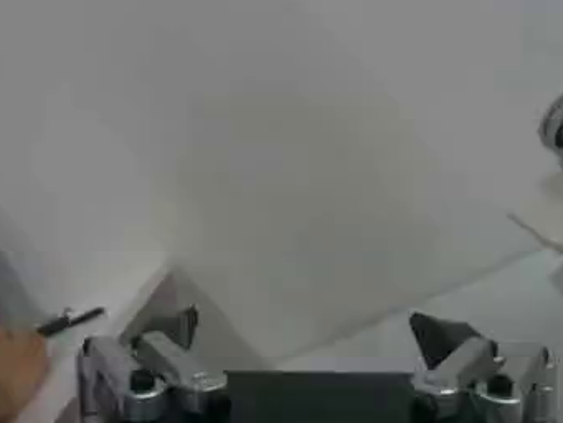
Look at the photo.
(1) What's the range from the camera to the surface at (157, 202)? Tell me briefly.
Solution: 74.4 cm, roughly.
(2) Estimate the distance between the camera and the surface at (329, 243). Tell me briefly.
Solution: That's 71.3 cm.
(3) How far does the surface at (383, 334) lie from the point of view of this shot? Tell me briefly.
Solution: Looks like 68.8 cm.
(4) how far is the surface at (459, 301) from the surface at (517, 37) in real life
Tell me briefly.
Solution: It's about 31.5 cm.
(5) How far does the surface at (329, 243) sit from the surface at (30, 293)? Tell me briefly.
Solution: Somewhere around 46.0 cm.
